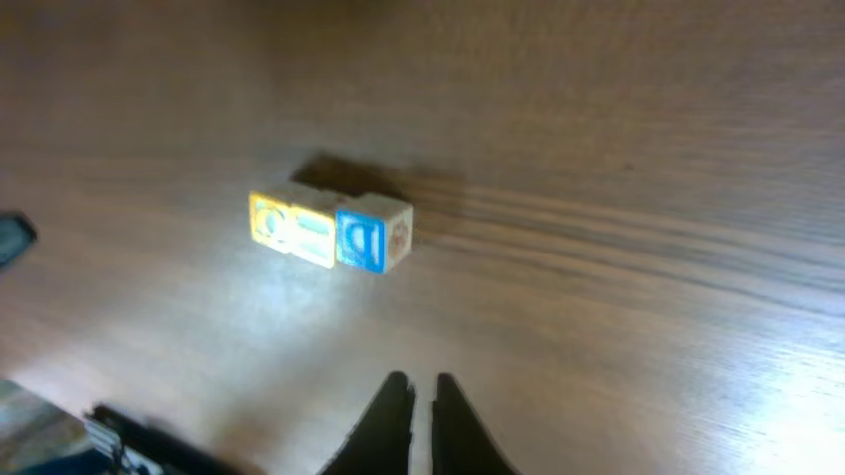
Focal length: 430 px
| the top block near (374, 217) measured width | 40 mm |
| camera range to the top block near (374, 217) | 214 mm |
